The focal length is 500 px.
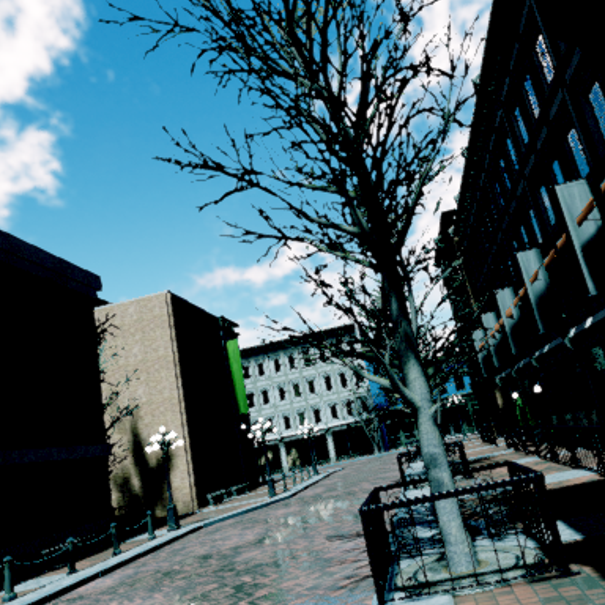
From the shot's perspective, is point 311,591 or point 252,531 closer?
point 311,591

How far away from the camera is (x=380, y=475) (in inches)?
955

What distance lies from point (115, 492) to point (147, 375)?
615cm

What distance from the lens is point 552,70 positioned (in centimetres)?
1357

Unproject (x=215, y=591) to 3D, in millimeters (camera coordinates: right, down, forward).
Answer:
(-1415, 4804, 8327)

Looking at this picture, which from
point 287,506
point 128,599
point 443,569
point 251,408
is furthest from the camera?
point 251,408

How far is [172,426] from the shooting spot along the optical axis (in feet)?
88.3

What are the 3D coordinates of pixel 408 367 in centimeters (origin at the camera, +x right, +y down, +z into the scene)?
(145, 90, 667)

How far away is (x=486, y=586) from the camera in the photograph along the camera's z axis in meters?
5.12

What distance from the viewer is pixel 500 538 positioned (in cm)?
698

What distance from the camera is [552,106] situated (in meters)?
13.7

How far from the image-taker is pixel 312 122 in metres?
6.27

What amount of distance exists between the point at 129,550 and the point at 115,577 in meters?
3.43

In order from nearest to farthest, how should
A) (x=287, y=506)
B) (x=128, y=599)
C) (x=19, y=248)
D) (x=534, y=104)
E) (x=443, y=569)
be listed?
1. (x=443, y=569)
2. (x=128, y=599)
3. (x=534, y=104)
4. (x=19, y=248)
5. (x=287, y=506)

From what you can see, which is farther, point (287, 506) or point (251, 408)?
point (251, 408)

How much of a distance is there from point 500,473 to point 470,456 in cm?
869

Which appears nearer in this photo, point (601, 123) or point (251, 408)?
point (601, 123)

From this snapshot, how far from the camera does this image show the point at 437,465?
6.21m

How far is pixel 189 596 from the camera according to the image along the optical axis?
841cm

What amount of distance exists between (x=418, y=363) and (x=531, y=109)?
41.6ft

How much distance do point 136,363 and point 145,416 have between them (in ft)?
9.77

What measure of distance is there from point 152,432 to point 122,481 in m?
2.88

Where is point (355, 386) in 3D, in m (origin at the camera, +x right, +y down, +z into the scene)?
(5.59, 8.80, 51.22)
